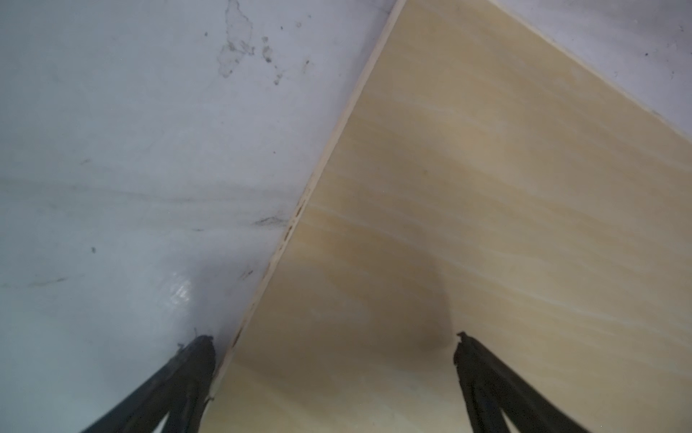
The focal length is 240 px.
Is the pale plywood board at (496, 211) still farther away than 0.8 inches along the line the tool tip is pointing? Reply YES or NO.
=> YES
Is it an upward or downward move in the gripper's image to point at the pale plywood board at (496, 211)?
=> up
Looking at this frame, should the TCP go left to align with the pale plywood board at (496, 211)? Reply YES or NO.
=> NO
